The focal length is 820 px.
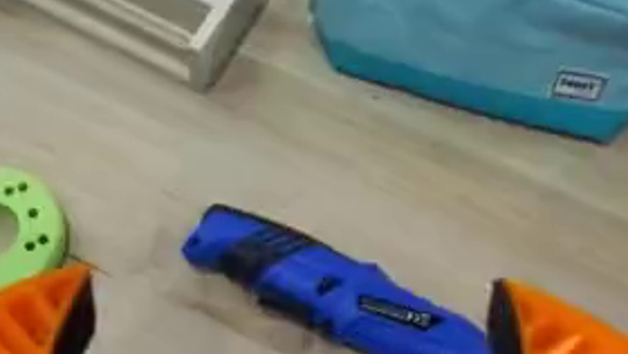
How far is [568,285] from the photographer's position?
53.7cm

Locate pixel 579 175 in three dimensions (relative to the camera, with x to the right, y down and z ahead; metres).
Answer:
(0.179, 0.000, 0.571)

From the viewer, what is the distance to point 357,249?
532 millimetres

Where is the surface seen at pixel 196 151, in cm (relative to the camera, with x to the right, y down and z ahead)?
(-7.9, -1.7, 54.9)

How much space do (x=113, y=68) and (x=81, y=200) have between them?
101mm

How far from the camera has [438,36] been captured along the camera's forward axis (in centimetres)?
54.3

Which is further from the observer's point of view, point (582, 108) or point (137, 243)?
point (582, 108)

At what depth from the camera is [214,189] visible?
1.770 feet

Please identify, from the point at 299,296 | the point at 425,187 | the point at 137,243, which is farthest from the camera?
the point at 425,187

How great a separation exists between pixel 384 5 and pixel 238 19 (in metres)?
0.10

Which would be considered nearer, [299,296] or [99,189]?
[299,296]

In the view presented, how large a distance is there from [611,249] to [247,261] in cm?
24.3

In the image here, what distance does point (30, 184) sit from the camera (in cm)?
50.5

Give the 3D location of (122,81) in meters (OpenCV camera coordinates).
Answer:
(-0.133, -0.066, 0.565)

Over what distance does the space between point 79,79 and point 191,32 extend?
8.5 centimetres

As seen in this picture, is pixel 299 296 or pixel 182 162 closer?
pixel 299 296

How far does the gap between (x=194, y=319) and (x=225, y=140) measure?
0.415 feet

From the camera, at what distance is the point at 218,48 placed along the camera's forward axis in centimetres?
55.0

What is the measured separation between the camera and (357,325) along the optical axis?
1.534ft

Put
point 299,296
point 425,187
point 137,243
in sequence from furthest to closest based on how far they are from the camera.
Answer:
point 425,187 → point 137,243 → point 299,296

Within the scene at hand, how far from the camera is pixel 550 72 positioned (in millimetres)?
548

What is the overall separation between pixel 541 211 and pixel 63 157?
12.58 inches

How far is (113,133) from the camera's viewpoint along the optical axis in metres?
0.55
